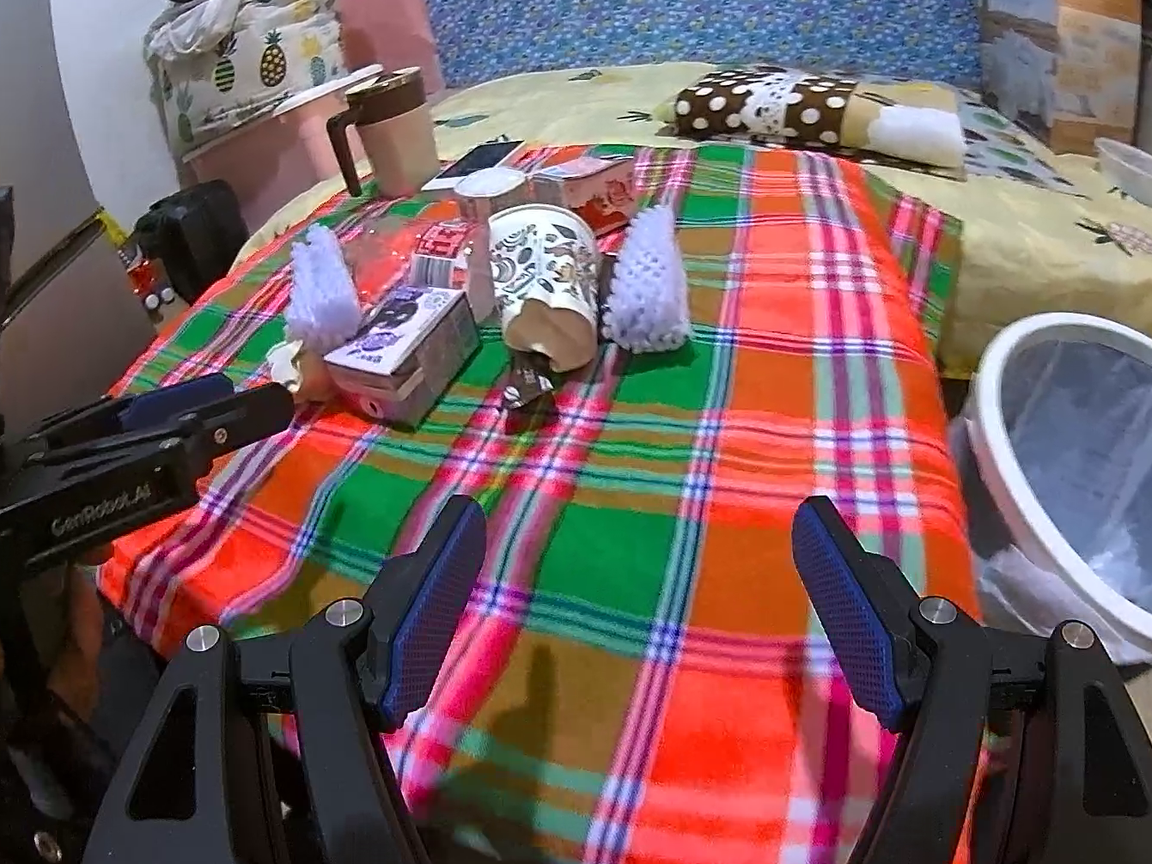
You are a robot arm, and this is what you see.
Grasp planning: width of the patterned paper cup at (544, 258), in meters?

Around 0.049 m across.

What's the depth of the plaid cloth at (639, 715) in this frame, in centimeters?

About 13.5 cm from the camera.

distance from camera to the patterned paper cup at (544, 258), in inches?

Roughly 9.9 in.

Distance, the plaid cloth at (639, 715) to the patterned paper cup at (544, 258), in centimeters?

It comes to 20.2 cm.

